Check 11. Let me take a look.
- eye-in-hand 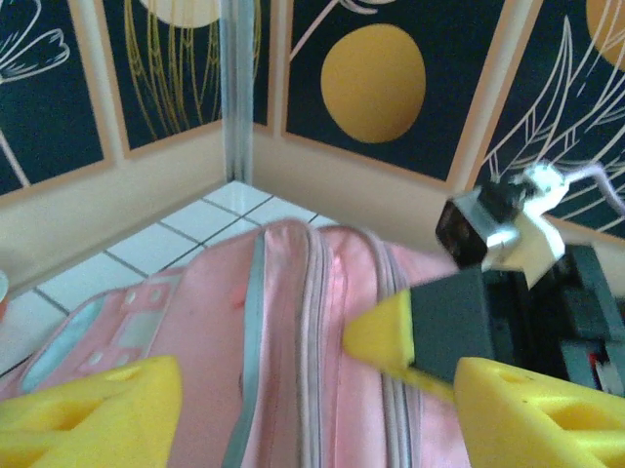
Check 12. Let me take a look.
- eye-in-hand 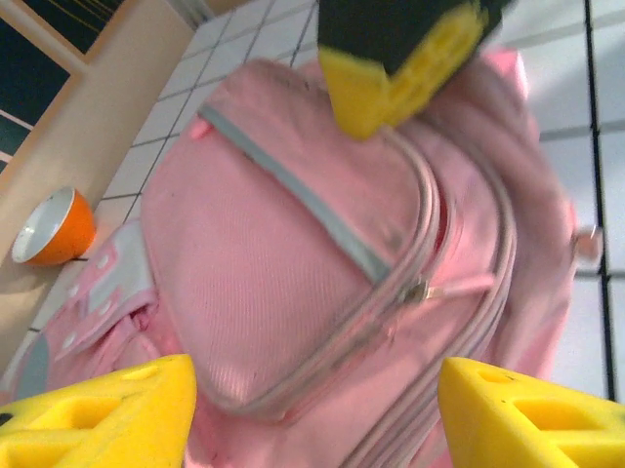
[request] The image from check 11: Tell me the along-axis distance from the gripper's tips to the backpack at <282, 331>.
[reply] I'd say 8.1 centimeters.
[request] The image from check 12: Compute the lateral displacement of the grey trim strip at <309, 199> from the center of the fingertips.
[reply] Best guess: 0.3 centimeters left.
